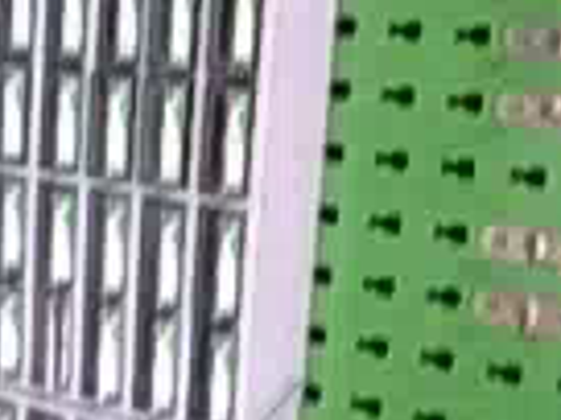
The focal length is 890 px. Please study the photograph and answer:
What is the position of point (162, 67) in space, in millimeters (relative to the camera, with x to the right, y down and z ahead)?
(-78, -93, 575)

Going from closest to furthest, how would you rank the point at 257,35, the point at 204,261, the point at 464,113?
1. the point at 257,35
2. the point at 204,261
3. the point at 464,113

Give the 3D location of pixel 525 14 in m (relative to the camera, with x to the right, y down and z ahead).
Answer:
(0.175, -0.142, 0.656)

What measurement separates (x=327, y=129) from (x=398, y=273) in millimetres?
125

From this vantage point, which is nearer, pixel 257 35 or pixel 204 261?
pixel 257 35

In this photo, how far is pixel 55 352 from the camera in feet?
2.106

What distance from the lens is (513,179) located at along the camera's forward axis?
2.225 feet

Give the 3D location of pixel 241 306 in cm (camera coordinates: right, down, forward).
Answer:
(-2.7, 6.3, 59.4)

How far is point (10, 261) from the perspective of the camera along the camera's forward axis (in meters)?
0.639

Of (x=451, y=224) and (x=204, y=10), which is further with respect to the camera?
(x=451, y=224)

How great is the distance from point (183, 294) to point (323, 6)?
23.5cm

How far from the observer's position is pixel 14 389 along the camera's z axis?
0.654 metres

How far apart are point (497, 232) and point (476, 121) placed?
84 mm

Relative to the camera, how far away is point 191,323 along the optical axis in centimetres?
60.1

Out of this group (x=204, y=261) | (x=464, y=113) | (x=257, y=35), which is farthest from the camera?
(x=464, y=113)

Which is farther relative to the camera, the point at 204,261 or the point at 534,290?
the point at 534,290

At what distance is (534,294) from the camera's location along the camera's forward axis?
27.00 inches

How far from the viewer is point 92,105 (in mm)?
595

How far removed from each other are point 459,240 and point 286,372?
166 mm

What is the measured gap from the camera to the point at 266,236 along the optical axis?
60.5 cm

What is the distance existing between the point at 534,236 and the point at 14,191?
14.98 inches

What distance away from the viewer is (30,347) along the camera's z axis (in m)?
0.645

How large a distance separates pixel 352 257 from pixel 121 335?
0.664 ft
